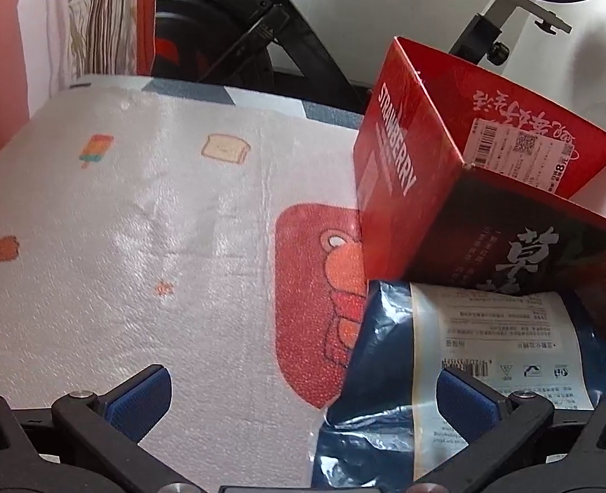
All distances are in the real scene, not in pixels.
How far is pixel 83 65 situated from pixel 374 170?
38.3 cm

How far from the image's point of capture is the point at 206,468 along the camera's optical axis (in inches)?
6.99

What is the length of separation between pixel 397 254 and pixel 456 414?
12.7cm

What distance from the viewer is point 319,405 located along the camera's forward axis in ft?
0.72

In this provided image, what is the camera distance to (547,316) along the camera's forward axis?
193 millimetres

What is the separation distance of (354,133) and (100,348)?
355mm

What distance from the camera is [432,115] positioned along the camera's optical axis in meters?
0.22

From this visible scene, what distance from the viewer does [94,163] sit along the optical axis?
316 mm

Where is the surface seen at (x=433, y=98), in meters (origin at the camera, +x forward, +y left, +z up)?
(0.377, -0.125, 0.143)

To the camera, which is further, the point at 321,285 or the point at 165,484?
the point at 321,285

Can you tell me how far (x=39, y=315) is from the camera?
0.680 feet

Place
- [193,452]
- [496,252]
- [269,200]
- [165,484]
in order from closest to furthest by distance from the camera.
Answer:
[165,484] < [193,452] < [496,252] < [269,200]

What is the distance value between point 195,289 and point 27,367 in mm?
113

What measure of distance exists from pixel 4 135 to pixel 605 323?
515mm

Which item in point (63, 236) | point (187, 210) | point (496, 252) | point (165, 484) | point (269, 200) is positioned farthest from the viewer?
point (269, 200)

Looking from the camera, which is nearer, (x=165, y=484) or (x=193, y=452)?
(x=165, y=484)

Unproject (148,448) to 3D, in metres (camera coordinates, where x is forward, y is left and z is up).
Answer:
(0.176, 0.074, -0.095)

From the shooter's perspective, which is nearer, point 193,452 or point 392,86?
point 193,452

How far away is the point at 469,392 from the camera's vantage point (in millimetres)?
114

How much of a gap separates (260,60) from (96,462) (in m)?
0.84

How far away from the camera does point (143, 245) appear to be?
0.27 m

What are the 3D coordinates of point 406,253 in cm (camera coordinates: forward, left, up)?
(22.4, -5.6, -0.4)

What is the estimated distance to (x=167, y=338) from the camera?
0.22 meters
